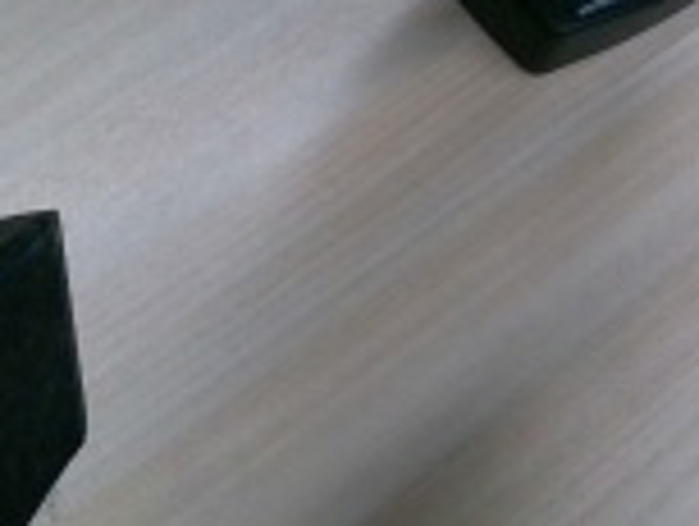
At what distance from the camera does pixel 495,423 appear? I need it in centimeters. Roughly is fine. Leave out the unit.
16
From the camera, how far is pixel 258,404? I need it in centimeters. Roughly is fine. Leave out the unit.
17
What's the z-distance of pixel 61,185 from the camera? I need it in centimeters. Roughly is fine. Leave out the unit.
18
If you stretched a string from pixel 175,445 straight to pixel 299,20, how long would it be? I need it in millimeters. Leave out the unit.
79
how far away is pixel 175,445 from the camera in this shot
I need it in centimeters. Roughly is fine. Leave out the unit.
16
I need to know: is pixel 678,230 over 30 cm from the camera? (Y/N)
N
